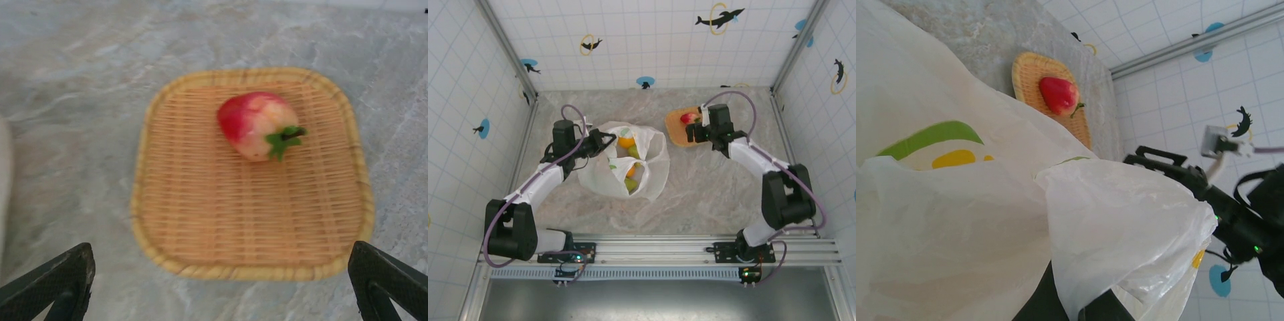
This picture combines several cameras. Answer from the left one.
Prompt: What depth does the camera see the red fruit seen at (258,125) at?
Response: 20.7 centimetres

Prompt: Can you estimate how far the red fruit seen at (258,125) is from the tray seen at (200,234)?
Response: 9.9 centimetres

Prompt: Pixel (235,153) is how far from pixel (333,133)?
Response: 9.1 centimetres

Prompt: How far is pixel (337,30) from pixel (119,267)?
Response: 35.1 centimetres

